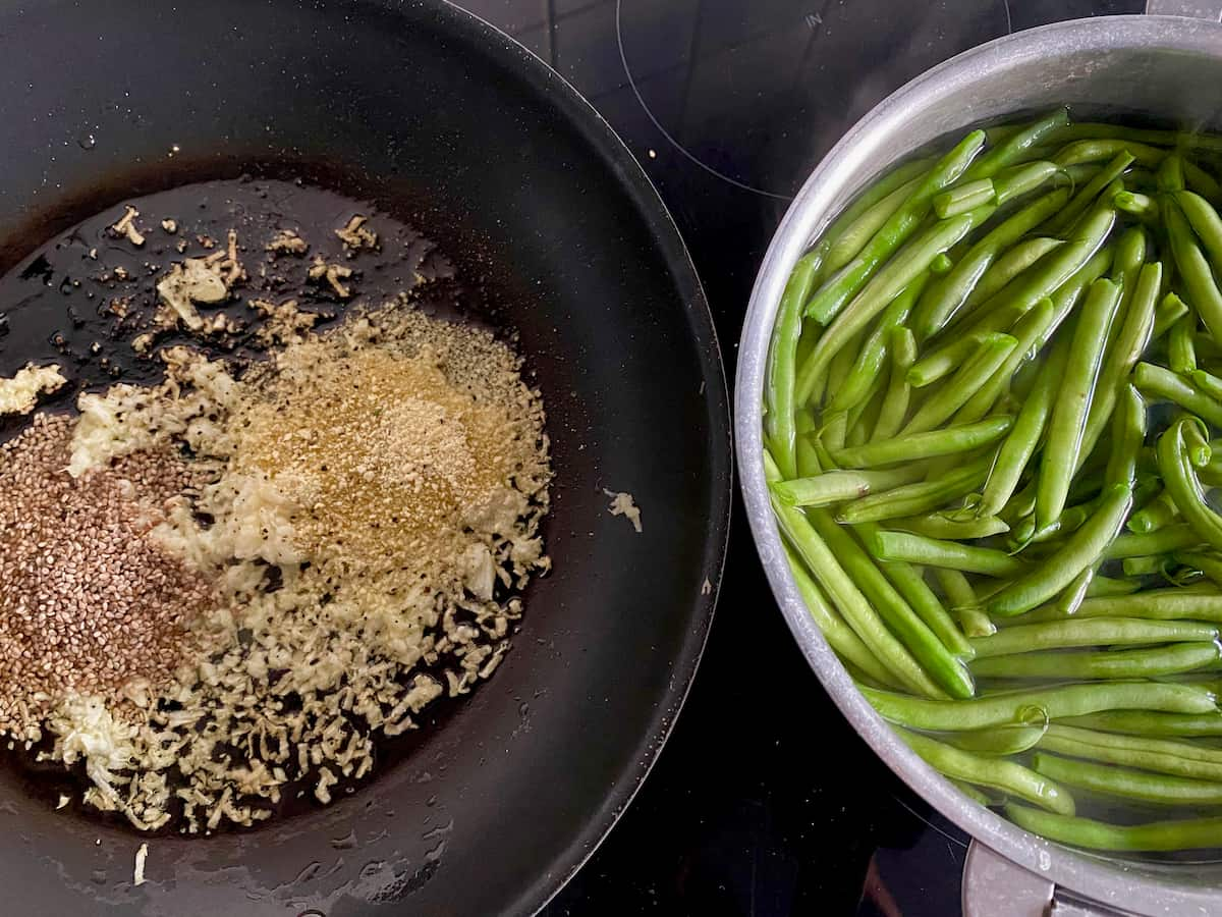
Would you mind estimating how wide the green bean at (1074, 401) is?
1.0 cm
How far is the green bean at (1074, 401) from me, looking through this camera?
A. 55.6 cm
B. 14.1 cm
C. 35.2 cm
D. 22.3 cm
C. 35.2 cm
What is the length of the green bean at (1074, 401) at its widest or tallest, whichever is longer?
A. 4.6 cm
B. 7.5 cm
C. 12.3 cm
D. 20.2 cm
B. 7.5 cm
